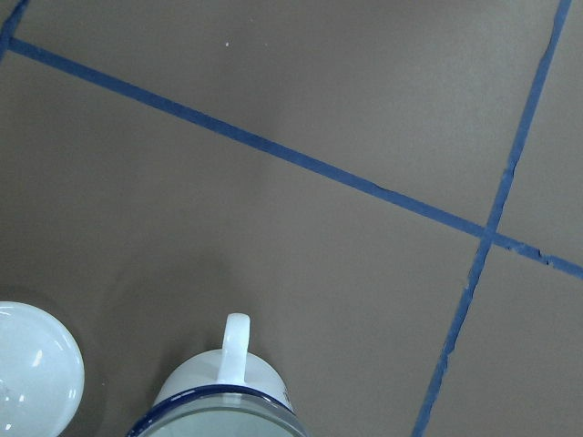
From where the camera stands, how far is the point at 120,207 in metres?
0.31

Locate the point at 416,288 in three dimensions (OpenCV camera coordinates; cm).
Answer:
(10.0, 5.4, 33.6)

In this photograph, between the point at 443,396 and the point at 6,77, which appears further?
the point at 443,396

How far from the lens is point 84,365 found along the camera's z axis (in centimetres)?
30.1

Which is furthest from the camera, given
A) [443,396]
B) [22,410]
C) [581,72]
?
[581,72]

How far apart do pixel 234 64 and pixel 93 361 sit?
245 mm

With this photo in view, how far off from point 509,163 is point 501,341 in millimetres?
146

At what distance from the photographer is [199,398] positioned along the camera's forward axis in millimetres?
213

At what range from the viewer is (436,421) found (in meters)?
0.34

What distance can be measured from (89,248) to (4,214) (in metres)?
0.06

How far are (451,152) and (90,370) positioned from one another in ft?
1.06

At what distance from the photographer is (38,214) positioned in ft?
1.00

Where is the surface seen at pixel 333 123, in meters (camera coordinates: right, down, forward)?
(0.033, -0.076, 0.332)

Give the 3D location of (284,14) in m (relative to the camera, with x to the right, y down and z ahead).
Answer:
(-0.005, -0.161, 0.329)

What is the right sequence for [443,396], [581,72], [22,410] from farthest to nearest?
[581,72], [443,396], [22,410]

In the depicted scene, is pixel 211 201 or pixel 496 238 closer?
pixel 211 201

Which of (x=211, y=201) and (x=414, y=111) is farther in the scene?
(x=414, y=111)

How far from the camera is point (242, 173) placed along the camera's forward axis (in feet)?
1.06

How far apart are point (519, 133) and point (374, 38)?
143 mm

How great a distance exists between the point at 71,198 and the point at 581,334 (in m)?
0.42

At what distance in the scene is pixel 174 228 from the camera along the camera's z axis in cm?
31.5

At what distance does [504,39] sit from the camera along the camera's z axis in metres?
0.35

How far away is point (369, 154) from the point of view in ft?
1.10
